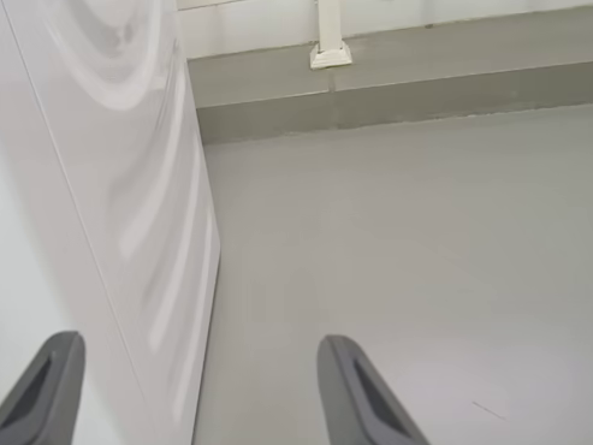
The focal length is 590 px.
Question: I'd like the distance from the camera to the spot at pixel (322, 136).
Answer: 1.042 m.

Question: Can you measure the spot at pixel (527, 83) to the spot at pixel (256, 356)?
Answer: 0.644 m.

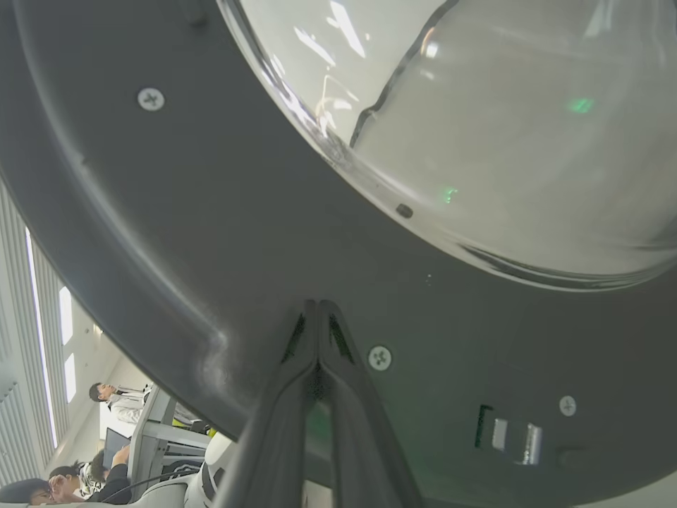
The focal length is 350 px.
Question: I'd like the distance from the camera to the spot at pixel (86, 202).
Answer: 0.078 m.

Question: Can you measure the spot at pixel (130, 316) to the spot at pixel (487, 427)?
Answer: 0.100 m.

